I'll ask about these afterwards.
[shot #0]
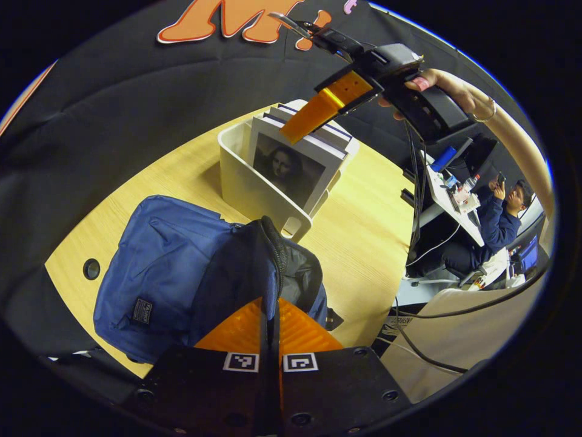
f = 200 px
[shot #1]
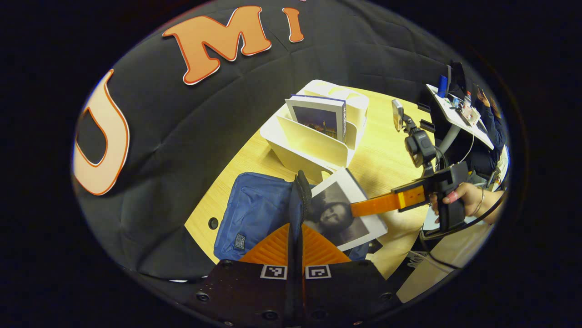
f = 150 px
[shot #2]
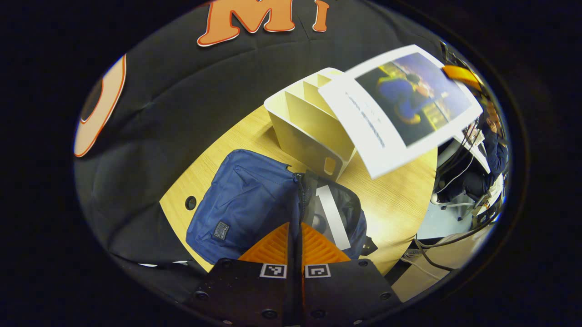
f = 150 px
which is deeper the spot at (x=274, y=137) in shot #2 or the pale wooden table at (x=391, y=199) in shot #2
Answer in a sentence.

The spot at (x=274, y=137) in shot #2 lies farther out.

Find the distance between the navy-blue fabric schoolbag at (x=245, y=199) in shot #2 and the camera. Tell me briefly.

Looks like 31.6 cm.

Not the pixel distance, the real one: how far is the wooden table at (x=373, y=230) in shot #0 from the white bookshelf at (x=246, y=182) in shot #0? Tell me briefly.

41.4 cm or so.

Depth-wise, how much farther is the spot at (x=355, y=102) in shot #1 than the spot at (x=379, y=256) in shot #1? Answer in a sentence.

The gap is 14.1 cm.

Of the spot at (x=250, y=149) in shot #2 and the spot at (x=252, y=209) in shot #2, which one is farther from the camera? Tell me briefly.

the spot at (x=250, y=149) in shot #2

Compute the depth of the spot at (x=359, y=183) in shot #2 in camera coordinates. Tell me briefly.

Looks like 39.9 cm.

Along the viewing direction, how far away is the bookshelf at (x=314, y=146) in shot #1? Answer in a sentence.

The depth is 46.1 cm.

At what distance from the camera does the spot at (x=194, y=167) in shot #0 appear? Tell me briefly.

48.9 cm or so.

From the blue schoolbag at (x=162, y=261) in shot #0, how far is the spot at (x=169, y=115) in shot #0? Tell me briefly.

Looks like 38.2 cm.

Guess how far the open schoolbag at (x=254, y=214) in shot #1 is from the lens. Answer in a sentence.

The camera is 37.5 cm from the open schoolbag at (x=254, y=214) in shot #1.

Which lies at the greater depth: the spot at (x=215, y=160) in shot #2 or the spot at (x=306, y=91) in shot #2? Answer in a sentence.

The spot at (x=215, y=160) in shot #2 is deeper.

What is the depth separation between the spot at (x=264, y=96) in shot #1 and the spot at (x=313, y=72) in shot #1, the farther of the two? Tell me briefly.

Close to 20.8 cm.

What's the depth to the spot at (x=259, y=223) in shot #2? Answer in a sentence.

The camera is 29.0 cm from the spot at (x=259, y=223) in shot #2.

